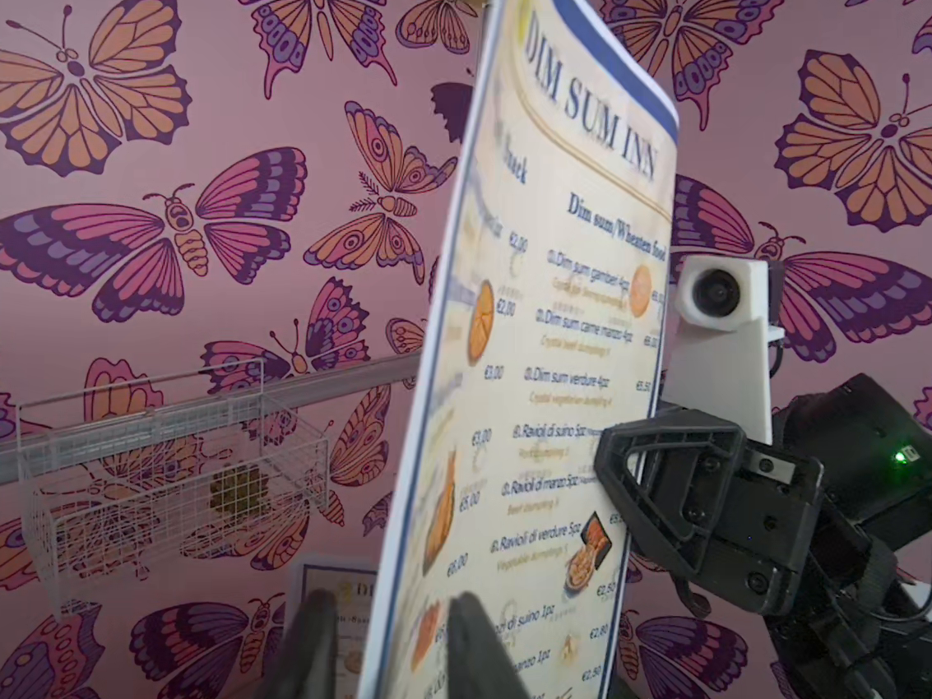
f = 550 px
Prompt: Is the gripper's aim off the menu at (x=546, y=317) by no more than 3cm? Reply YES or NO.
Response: NO

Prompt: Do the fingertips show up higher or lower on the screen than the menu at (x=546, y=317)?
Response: lower

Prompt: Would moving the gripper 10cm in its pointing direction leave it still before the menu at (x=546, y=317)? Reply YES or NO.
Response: NO

